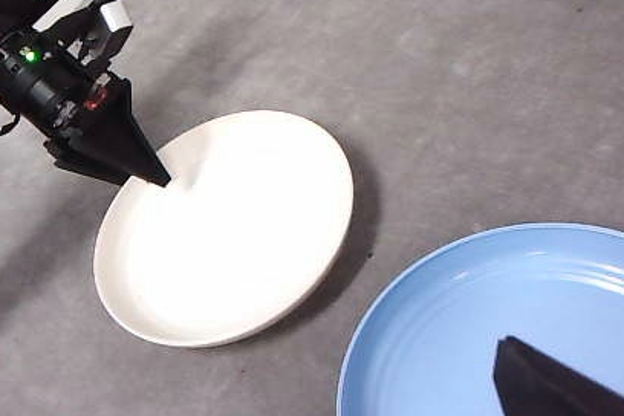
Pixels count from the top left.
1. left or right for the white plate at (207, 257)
Aligning the TCP with the white plate at (207, 257) requires a shift to the left.
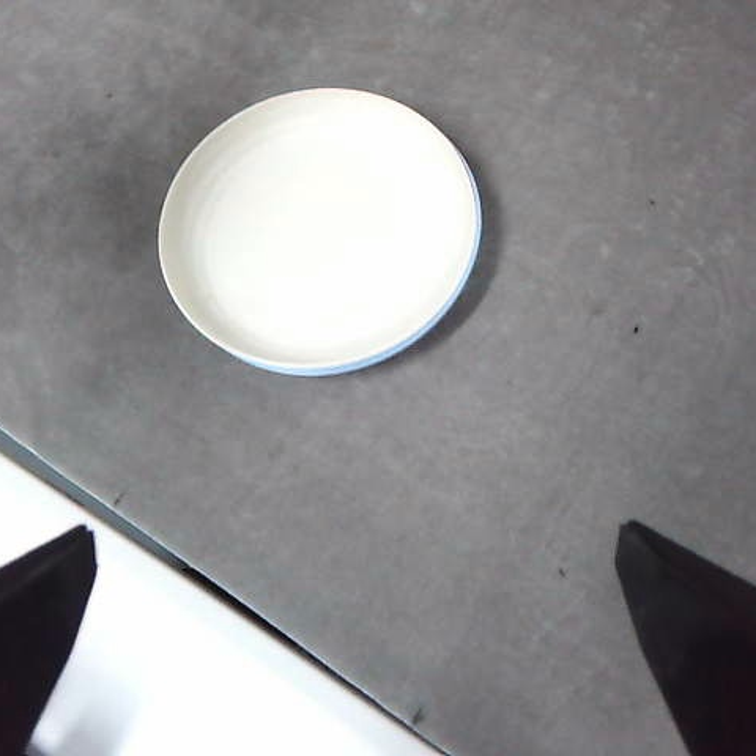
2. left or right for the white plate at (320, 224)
Aligning the TCP with the white plate at (320, 224) requires a shift to the left.
